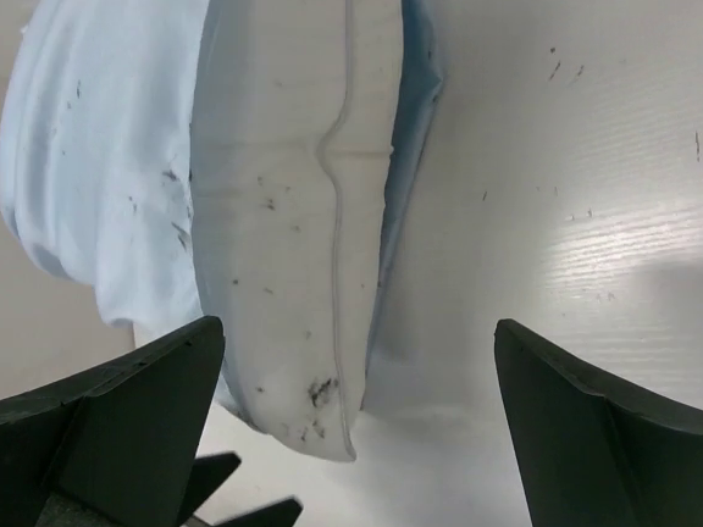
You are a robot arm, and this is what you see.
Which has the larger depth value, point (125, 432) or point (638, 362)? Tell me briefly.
I think point (638, 362).
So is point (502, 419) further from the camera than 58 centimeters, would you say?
nope
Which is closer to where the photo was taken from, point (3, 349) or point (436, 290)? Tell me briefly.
Point (436, 290) is closer to the camera.
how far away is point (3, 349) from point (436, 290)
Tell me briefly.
About 72.5 centimeters.
